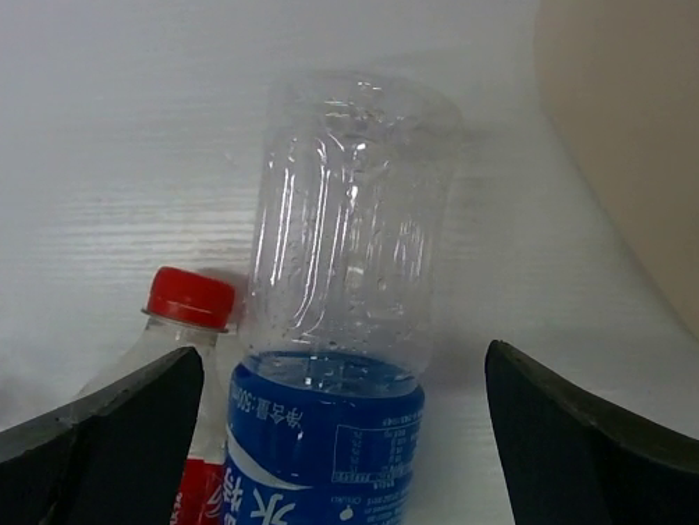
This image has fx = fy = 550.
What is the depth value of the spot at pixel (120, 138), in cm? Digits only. 23.1
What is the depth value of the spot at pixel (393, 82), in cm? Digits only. 21.7
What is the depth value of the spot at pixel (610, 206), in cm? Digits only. 20.5
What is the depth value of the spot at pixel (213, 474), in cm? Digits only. 19.1
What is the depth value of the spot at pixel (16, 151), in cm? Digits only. 23.7
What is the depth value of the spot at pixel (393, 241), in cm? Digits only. 21.7
